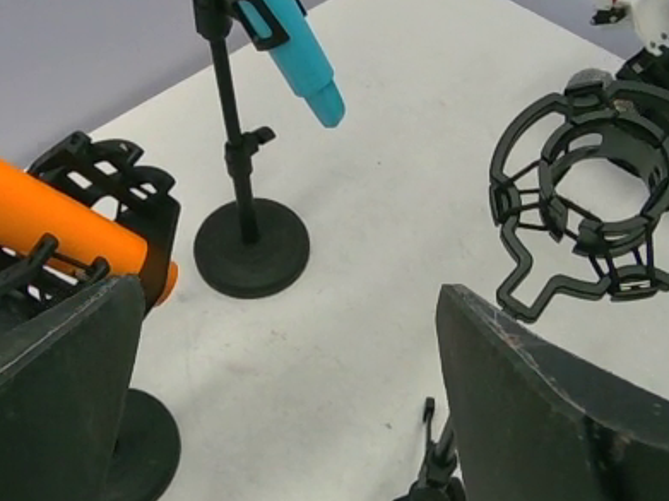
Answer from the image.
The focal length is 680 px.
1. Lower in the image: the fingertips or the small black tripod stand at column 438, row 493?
The small black tripod stand at column 438, row 493.
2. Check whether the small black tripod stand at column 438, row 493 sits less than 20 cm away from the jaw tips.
Nope.
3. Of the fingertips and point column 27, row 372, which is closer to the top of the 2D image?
The fingertips.
